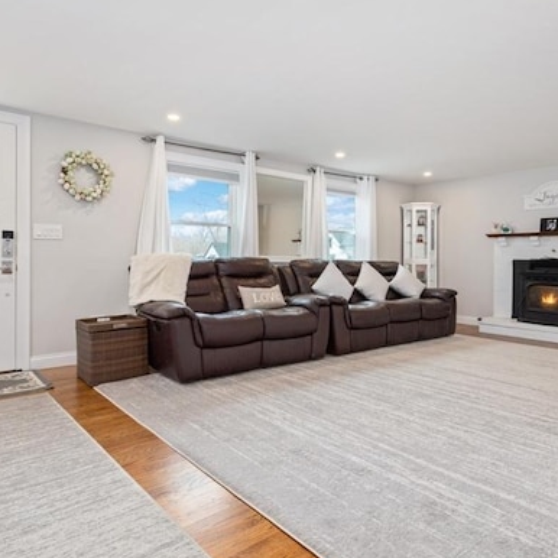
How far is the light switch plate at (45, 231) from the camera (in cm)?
422.3
